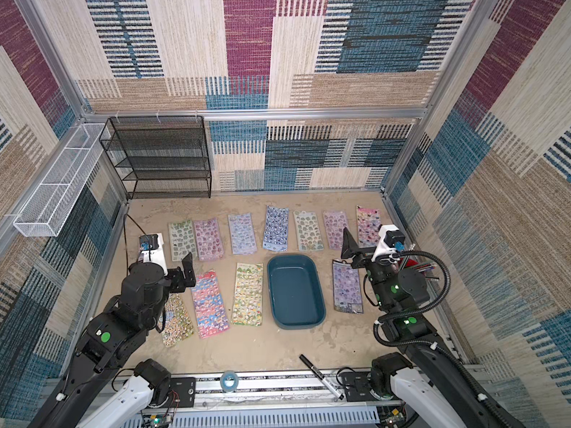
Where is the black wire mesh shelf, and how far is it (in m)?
(153, 156), 1.120 m
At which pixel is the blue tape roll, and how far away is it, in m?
(229, 380), 0.780 m
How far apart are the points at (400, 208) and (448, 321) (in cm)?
47.1
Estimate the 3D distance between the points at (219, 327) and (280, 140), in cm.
71.7
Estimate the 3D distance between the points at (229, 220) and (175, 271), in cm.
56.4
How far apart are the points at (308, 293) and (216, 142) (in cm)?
65.9
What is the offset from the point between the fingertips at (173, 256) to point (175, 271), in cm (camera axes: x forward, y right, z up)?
-10.5, 3.2, -1.8
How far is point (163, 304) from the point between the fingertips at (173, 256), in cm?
16.5
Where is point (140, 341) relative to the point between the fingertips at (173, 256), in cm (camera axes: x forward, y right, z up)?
-21.4, -0.1, -11.8
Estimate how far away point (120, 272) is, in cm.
98.2
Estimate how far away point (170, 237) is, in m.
1.078
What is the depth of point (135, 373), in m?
0.648
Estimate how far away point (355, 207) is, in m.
1.162
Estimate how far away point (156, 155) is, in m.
1.115
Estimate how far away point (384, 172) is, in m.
1.203
